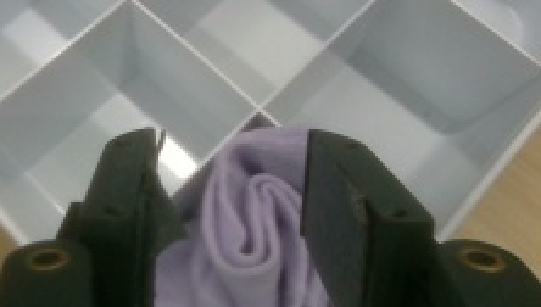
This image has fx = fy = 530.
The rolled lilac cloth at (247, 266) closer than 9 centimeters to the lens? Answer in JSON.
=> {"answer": false}
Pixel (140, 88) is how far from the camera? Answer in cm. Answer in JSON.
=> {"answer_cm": 22.3}
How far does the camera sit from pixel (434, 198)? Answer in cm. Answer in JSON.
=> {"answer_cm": 22.3}
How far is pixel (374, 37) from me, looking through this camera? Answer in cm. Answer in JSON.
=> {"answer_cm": 23.4}
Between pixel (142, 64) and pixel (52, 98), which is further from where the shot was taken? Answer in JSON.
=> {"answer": "pixel (142, 64)"}
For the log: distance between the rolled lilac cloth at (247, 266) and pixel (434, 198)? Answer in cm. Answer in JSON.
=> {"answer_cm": 10.4}
